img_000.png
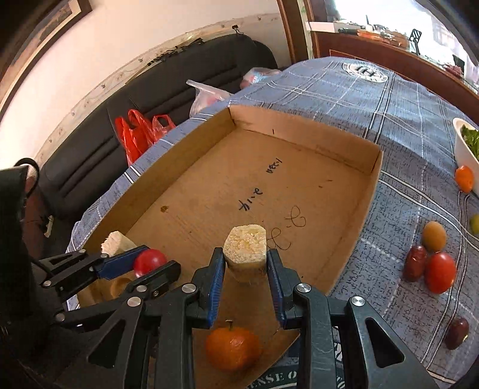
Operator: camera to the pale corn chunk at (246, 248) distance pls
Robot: Close to 11.2cm.
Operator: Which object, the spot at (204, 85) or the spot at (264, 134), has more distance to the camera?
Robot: The spot at (204, 85) is further away.
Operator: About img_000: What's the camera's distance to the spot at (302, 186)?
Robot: That's 16.8cm.
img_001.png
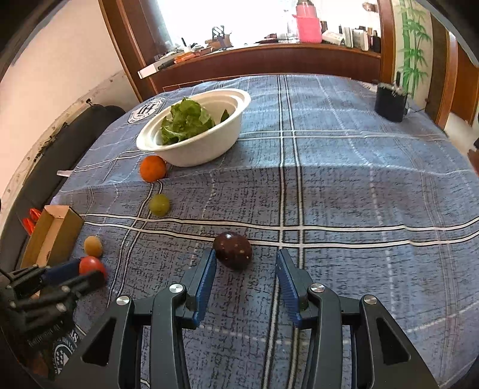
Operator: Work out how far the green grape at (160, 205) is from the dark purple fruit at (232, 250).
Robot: Straight line: 9.6cm.
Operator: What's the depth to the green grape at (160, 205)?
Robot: Depth: 17.0cm.
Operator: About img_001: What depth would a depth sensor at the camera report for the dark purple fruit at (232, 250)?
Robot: Depth: 12.1cm.
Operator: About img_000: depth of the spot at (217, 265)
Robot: Roughly 9.8cm.
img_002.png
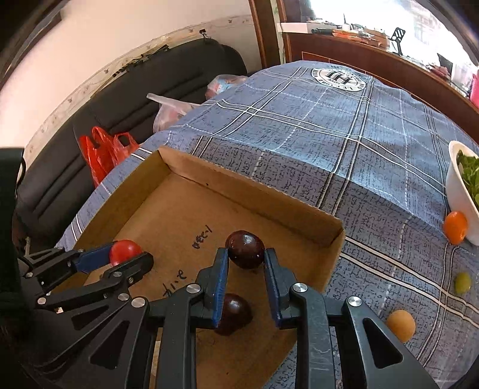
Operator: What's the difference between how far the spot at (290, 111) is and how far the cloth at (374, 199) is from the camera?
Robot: Approximately 10.7cm.
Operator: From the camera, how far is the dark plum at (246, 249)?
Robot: The depth is 11.7cm.
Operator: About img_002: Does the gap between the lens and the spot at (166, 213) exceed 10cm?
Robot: yes
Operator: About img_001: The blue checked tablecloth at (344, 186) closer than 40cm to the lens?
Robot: yes
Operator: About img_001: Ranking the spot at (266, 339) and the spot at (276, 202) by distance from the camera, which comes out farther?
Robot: Probably the spot at (276, 202).
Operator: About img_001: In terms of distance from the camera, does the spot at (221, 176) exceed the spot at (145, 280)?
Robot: yes
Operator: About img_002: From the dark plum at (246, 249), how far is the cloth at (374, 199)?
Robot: approx 12.1cm
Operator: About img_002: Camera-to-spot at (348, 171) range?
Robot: 16.7cm or so.
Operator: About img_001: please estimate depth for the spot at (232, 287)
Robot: That's 12.2cm.
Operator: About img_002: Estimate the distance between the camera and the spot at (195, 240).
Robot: I'd estimate 15.4cm.
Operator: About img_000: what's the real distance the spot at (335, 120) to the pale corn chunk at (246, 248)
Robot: Around 19.1cm, point to point.
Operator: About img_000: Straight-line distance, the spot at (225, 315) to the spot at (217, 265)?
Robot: Around 5.5cm, point to point.
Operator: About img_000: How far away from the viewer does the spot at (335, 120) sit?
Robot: The depth is 19.1cm.
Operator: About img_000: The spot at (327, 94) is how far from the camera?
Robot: The spot at (327, 94) sits about 26.2cm away.
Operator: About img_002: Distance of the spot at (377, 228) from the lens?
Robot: It's 13.2cm away.
